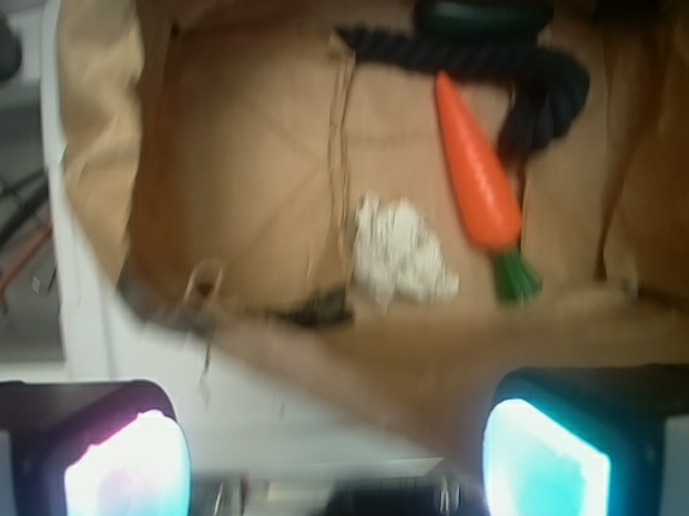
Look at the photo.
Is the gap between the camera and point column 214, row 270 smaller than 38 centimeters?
Yep.

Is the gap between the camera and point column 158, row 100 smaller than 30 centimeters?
Yep.

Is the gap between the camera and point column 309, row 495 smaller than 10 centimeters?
Nope.

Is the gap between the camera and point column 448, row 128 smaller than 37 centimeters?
Yep.

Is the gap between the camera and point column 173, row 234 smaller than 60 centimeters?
Yep.

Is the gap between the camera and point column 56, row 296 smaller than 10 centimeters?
Nope.

